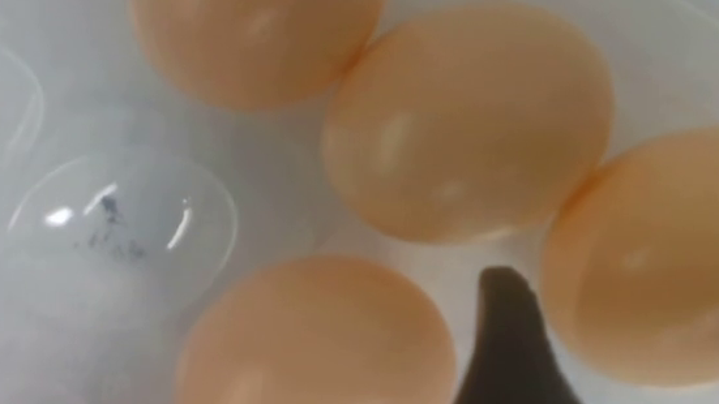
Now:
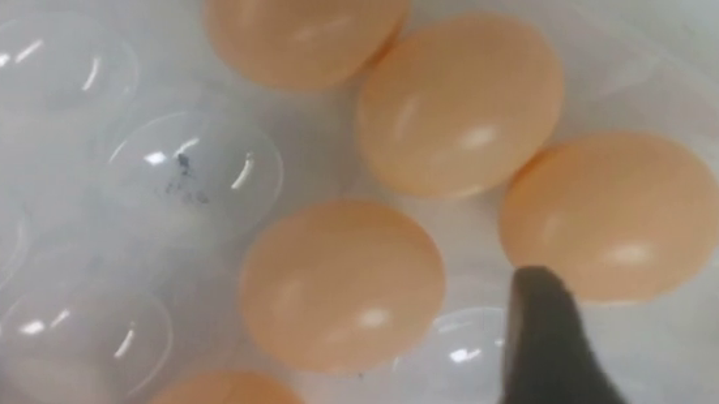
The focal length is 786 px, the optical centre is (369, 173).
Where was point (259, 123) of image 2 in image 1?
[202, 158]
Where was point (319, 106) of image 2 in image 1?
[280, 131]
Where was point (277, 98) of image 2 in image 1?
[224, 124]
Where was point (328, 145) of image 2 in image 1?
[294, 182]
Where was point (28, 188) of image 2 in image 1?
out of view
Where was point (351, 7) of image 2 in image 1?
out of view
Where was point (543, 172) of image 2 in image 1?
[587, 205]
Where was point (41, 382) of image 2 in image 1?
out of view
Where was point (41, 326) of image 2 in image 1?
out of view
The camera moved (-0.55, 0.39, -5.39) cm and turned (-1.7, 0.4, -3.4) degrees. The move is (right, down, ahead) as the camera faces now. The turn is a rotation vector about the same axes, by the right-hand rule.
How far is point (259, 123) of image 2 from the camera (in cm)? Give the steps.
In image 1: (202, 158)
Lens distortion: small
With the camera's turn undone = (202, 158) rotated by (1.7, -0.4, 3.4) degrees = (198, 125)
Shift in x = 198 − 259 = -61 px
Pixels from centre = 198 − 369 = -171 px
Depth = (focal length × move right − pixels from centre × move ahead) / shift = (786 × (-0.55) − (-171) × (-5.39)) / (-61) = (-432.3 − 921.69) / (-61) = -1353.99 / (-61) = 22.2 cm
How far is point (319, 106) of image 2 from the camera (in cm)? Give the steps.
In image 1: (280, 131)
Lens distortion: small
With the camera's turn undone = (280, 131) rotated by (1.7, -0.4, 3.4) degrees = (278, 102)
Shift in x = 278 − 319 = -41 px
Pixels from centre = 278 − 369 = -91 px
Depth = (focal length × move right − pixels from centre × move ahead) / shift = (786 × (-0.55) − (-91) × (-5.39)) / (-41) = (-432.3 − 490.49) / (-41) = -922.79 / (-41) = 22.5 cm
